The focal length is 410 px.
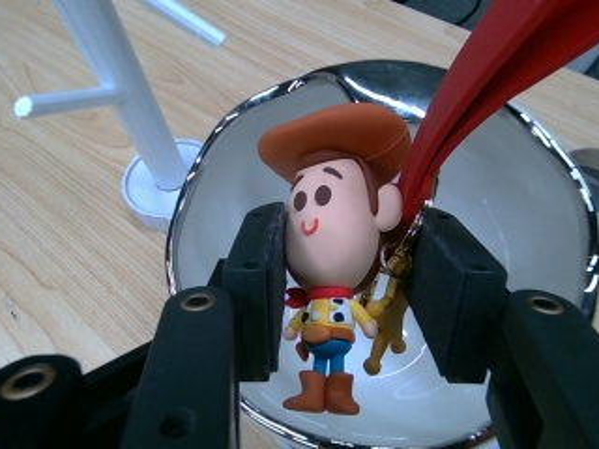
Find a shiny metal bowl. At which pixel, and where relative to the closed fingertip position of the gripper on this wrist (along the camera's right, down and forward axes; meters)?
(564, 188), offset (0.066, -0.017, 0.006)

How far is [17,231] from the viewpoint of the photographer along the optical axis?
0.811ft

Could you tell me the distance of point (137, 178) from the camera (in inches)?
9.56

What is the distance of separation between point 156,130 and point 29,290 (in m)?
0.116

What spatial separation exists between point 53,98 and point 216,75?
0.581ft

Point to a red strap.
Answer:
(496, 75)

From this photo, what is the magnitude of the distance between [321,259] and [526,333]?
42mm

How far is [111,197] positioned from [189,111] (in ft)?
0.269

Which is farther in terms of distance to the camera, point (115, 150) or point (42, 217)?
point (115, 150)

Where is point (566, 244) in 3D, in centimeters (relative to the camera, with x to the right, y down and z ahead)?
(8.2, 0.6, 12.1)

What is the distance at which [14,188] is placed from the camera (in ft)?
0.867

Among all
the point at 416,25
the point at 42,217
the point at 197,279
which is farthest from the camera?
the point at 416,25

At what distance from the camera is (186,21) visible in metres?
0.148

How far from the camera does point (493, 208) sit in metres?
0.155

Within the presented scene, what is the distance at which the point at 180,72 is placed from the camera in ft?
1.022

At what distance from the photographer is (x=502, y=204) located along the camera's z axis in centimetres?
15.1

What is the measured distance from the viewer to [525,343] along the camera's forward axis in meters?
0.060

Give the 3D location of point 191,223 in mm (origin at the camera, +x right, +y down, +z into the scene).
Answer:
(-36, 0, 140)

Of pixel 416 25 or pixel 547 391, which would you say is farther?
pixel 416 25
